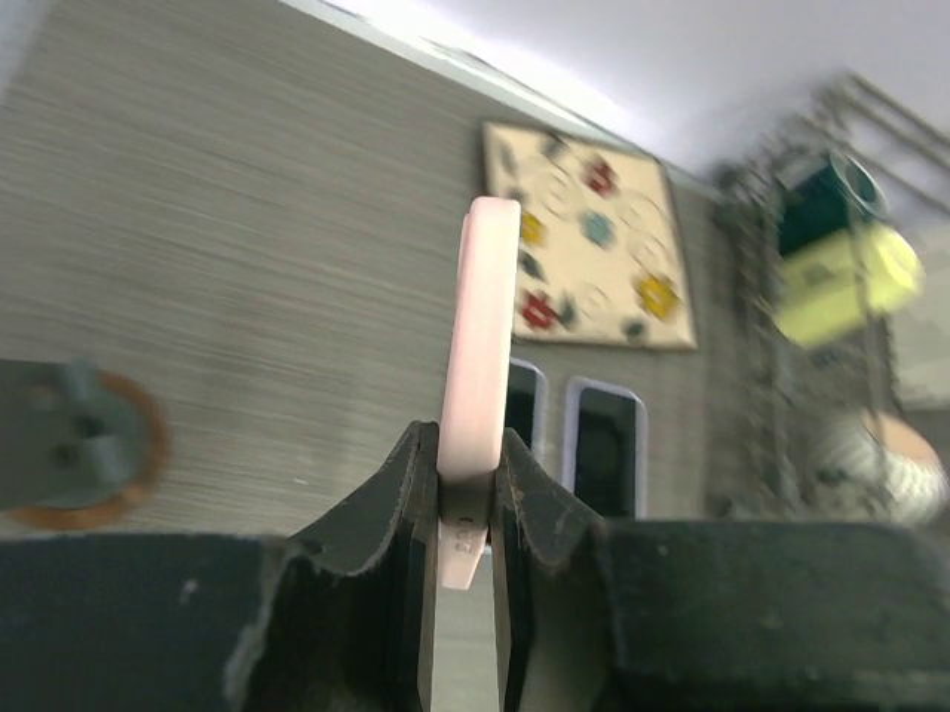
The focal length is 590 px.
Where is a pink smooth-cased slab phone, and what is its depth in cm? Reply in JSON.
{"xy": [483, 334], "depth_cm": 12.1}
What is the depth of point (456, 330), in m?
0.123
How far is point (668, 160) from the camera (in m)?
0.669
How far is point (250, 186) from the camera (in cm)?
42.8
